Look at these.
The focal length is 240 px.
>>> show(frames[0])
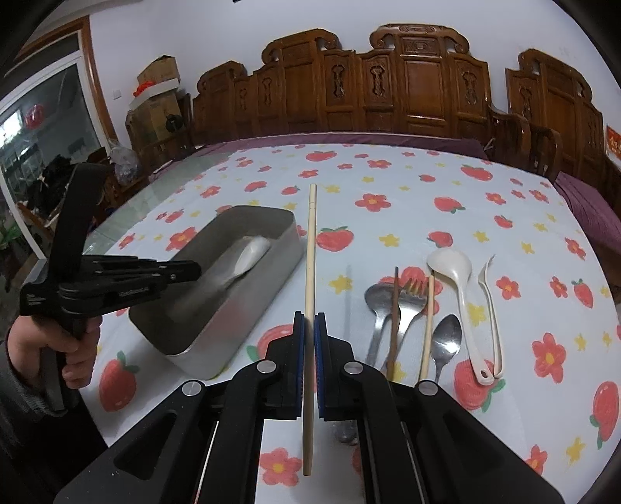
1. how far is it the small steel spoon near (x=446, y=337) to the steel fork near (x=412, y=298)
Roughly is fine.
Looks like 50 millimetres.
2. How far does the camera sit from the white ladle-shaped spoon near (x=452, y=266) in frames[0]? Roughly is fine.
Maybe 221 millimetres.
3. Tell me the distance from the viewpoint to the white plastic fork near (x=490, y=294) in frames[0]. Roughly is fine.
It's roughly 200 millimetres from the lens.
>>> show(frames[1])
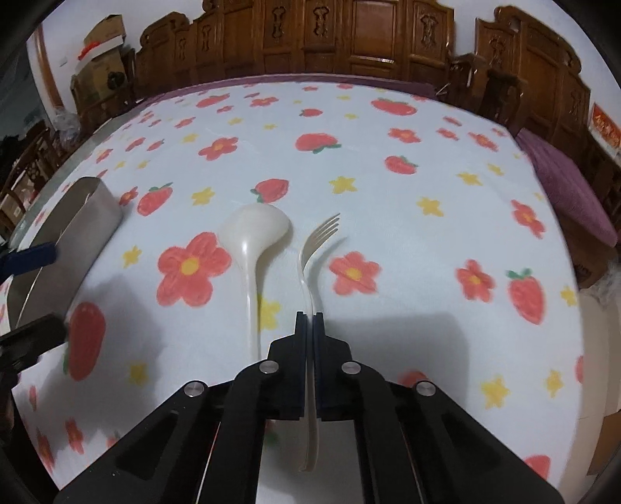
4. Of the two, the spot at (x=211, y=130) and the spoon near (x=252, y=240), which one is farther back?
My answer is the spot at (x=211, y=130).
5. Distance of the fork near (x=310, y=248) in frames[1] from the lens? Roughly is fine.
Its depth is about 154 millimetres.
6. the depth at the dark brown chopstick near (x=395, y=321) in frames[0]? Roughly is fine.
Approximately 195 millimetres.
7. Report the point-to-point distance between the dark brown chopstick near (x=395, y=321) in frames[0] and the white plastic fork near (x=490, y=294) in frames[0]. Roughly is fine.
Somewhere around 119 millimetres.
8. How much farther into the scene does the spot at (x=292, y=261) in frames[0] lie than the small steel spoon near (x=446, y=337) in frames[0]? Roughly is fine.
100 millimetres behind.
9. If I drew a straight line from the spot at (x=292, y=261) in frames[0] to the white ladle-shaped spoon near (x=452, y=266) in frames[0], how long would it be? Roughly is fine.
Best guess: 179 millimetres.
